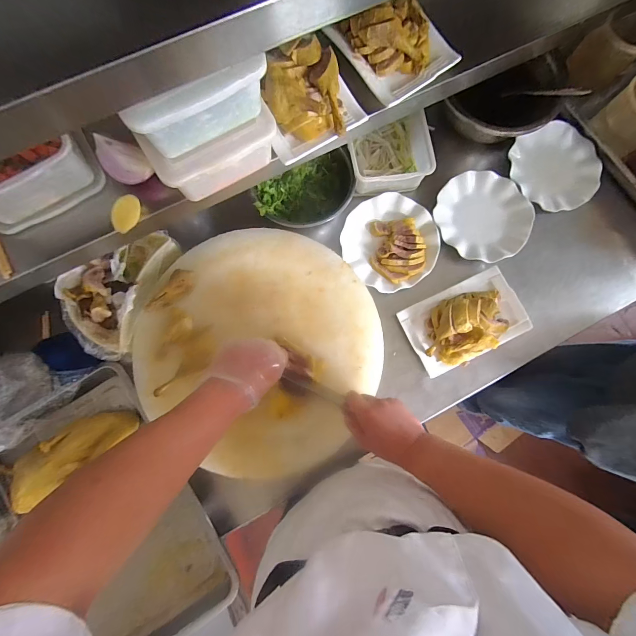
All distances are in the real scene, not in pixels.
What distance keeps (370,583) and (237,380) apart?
26.9 cm

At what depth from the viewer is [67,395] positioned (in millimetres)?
608

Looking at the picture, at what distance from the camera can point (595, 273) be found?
28.40 inches

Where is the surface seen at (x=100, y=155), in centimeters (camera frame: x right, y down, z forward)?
(-31.3, -23.5, 46.8)

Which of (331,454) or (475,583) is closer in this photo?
(475,583)

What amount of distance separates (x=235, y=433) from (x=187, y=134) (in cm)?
45.5

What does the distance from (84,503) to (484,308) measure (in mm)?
672

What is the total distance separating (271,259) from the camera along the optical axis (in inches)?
24.94

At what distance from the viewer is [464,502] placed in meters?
0.39

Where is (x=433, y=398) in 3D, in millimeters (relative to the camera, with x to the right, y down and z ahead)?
(238, 166, 670)

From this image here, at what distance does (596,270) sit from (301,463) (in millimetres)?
762

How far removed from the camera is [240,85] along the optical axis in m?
0.36

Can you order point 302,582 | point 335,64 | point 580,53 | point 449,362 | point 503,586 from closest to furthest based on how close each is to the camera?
point 503,586 < point 302,582 < point 335,64 < point 449,362 < point 580,53

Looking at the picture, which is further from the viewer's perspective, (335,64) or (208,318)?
(208,318)

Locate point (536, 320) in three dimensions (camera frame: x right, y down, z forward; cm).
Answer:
(47.5, 0.5, 70.6)

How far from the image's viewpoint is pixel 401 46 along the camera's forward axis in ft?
1.63

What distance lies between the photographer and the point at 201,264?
24.08 inches

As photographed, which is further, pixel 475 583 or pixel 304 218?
pixel 304 218

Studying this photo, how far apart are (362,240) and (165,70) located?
0.56 metres

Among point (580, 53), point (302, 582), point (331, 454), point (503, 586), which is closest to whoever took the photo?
point (503, 586)

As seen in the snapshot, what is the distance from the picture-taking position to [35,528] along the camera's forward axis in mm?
251

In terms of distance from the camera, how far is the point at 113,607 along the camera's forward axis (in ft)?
1.86

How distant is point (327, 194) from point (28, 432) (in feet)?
2.53
